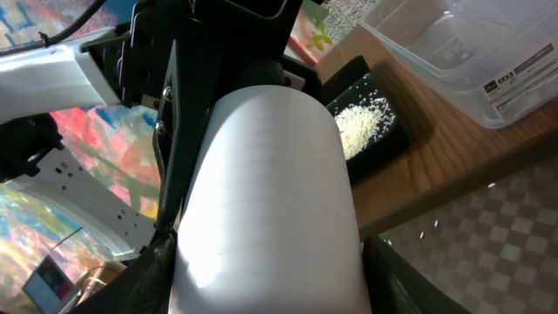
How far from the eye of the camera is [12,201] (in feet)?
4.051

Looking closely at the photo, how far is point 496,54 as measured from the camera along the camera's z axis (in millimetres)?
239

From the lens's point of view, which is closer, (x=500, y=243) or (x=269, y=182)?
(x=269, y=182)

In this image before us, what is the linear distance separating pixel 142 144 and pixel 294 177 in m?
1.082

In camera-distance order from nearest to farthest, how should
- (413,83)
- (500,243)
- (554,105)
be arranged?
1. (500,243)
2. (554,105)
3. (413,83)

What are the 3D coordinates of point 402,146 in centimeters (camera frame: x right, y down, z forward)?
(16.6, -1.1, 37.3)

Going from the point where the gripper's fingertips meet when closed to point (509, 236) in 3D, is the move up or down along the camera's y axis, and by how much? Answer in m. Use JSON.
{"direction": "down", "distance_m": 0.031}

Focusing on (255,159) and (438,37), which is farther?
(438,37)

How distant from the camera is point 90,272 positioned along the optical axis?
1.423 meters

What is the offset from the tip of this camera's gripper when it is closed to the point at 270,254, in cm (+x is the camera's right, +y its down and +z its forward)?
(-0.1, -1.0, -2.3)

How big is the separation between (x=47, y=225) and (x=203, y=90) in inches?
63.78

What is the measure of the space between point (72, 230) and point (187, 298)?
5.227 ft

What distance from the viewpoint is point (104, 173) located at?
1.130 metres

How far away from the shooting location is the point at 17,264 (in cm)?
145.2

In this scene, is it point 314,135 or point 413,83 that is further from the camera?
point 413,83

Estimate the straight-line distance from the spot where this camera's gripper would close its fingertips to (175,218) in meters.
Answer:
0.037

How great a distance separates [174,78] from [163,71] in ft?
0.121

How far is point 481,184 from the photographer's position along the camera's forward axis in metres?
0.270

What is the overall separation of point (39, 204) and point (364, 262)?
62.13 inches

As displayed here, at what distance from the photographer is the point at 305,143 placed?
0.096 metres

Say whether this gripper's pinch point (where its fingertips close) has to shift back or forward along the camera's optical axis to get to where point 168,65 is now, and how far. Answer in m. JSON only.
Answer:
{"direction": "forward", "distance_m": 0.037}

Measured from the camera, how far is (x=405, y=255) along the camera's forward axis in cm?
28.5

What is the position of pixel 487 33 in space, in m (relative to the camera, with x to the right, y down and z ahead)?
(0.287, -0.166, 0.381)

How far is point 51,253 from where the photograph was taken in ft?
4.598

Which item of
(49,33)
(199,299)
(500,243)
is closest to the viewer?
(199,299)

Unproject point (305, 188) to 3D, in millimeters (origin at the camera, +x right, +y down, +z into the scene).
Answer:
(9, 10, 85)

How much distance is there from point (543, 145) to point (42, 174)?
544 millimetres
